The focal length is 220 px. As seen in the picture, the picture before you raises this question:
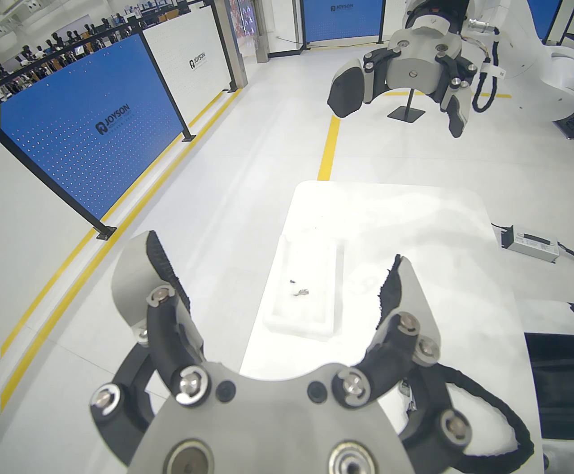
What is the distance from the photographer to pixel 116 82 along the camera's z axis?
5.568 ft

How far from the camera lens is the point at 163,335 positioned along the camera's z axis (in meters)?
0.073

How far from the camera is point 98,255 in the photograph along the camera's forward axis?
1.680m

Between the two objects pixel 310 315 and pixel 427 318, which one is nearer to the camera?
pixel 427 318

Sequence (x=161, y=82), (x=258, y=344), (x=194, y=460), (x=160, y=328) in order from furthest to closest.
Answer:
(x=161, y=82) → (x=258, y=344) → (x=160, y=328) → (x=194, y=460)

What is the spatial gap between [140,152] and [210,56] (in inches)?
72.72

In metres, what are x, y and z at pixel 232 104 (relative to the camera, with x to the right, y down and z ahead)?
(-0.617, -1.994, 3.093)

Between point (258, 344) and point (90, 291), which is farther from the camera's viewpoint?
point (90, 291)

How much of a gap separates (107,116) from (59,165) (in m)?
0.584

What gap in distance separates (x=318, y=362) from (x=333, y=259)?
0.242 meters

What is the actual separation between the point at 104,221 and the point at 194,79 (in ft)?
6.656

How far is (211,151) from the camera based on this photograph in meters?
2.356

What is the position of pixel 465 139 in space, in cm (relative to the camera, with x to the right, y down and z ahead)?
(169.0, -89.6, 178.7)

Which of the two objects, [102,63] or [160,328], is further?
[102,63]

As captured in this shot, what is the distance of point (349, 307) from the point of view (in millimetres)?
519

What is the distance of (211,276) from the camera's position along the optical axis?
1.365 metres

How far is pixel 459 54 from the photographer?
19.9 centimetres

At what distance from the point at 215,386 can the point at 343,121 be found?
2.676 meters

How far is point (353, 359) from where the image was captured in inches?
17.77

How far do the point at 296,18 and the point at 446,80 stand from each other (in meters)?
5.224

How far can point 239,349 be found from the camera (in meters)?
1.071

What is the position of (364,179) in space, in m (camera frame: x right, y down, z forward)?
(0.712, -0.485, 1.684)

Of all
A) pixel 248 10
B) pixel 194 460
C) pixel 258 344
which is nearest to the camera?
pixel 194 460
